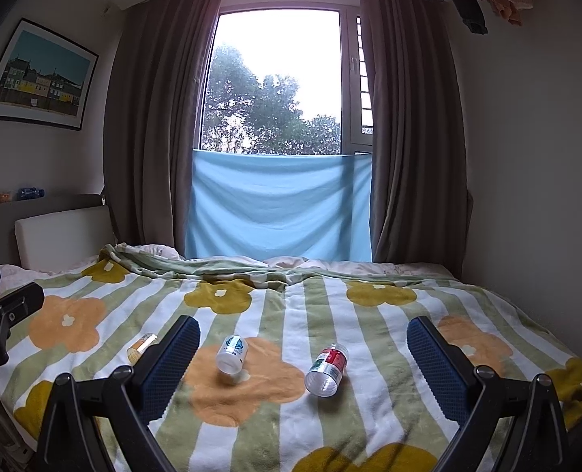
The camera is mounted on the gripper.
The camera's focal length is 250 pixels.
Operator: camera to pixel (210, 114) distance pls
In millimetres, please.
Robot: about 1365 millimetres
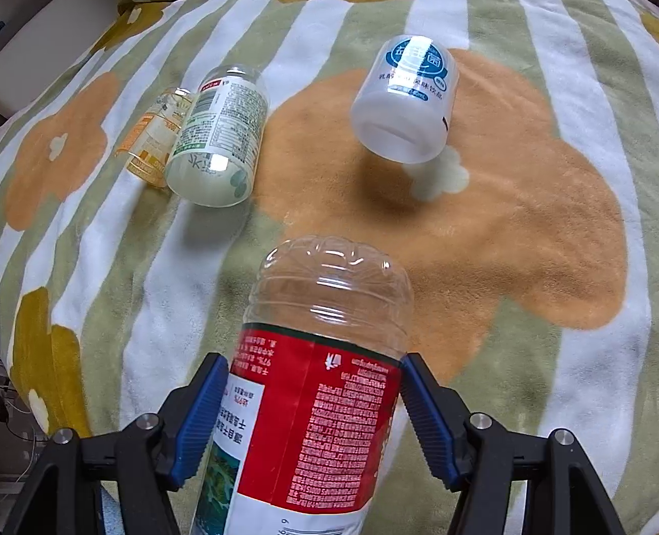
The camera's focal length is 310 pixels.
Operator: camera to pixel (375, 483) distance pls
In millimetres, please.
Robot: about 89 millimetres
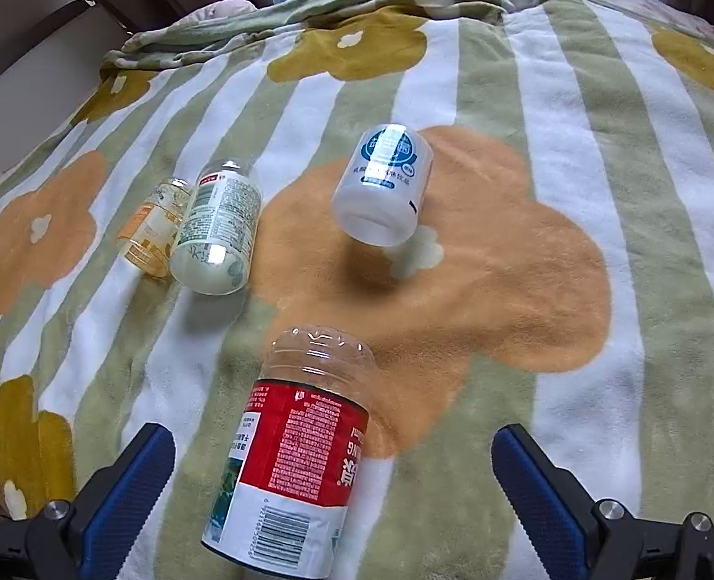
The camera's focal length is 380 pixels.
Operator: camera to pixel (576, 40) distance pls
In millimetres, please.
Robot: about 346 millimetres
